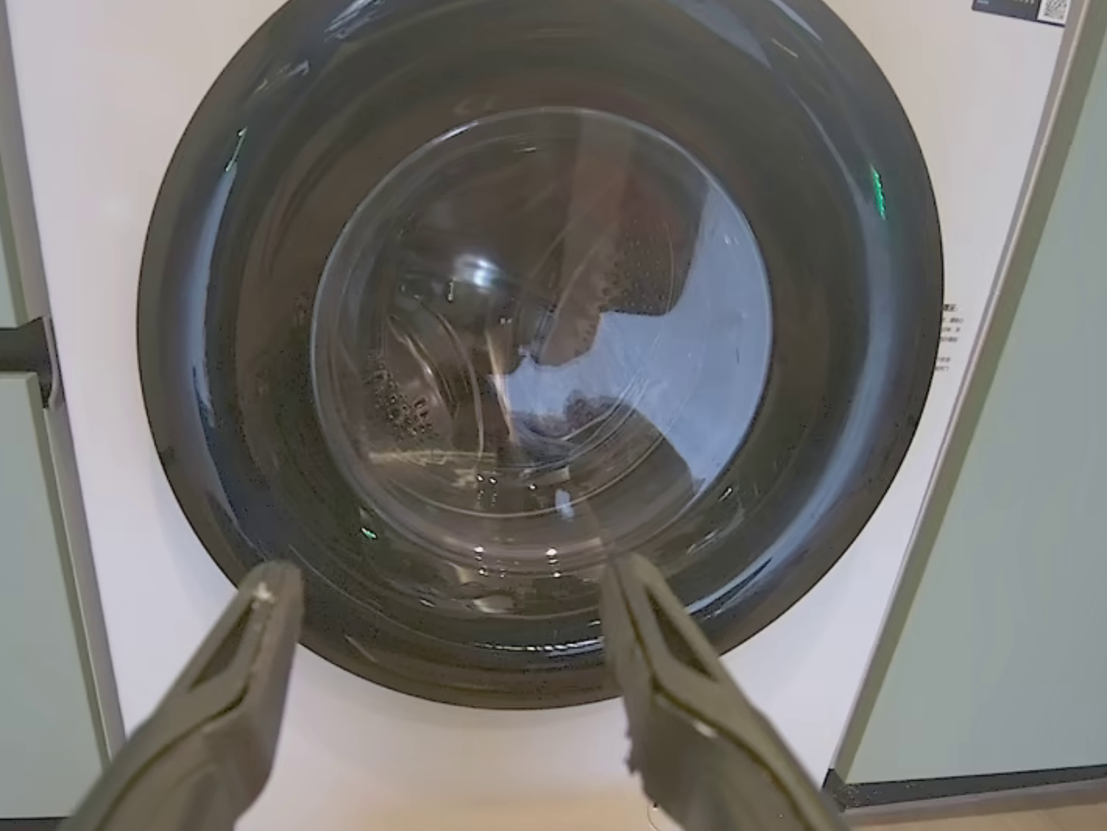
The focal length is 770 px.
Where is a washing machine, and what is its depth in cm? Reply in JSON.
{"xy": [526, 220], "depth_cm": 47.1}
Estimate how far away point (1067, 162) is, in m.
0.497
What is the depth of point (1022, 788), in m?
0.772
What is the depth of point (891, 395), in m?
0.493
